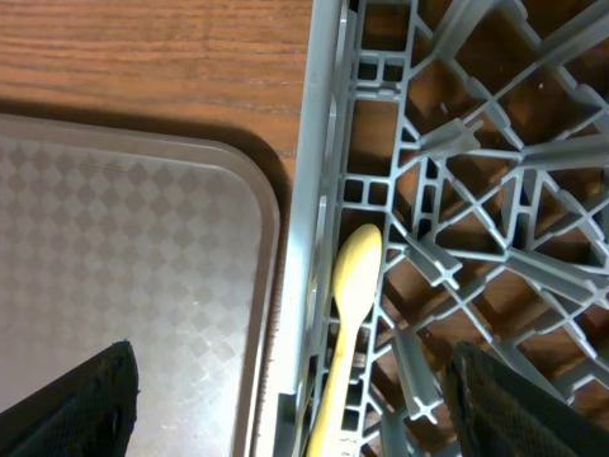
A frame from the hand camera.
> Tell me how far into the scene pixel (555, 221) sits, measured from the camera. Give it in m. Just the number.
0.224
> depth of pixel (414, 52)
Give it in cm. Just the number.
22.6
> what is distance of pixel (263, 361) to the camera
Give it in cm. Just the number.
26.2
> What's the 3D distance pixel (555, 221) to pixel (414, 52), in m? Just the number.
0.118
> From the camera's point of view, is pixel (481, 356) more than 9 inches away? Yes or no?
no
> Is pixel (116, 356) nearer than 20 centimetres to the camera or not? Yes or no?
yes
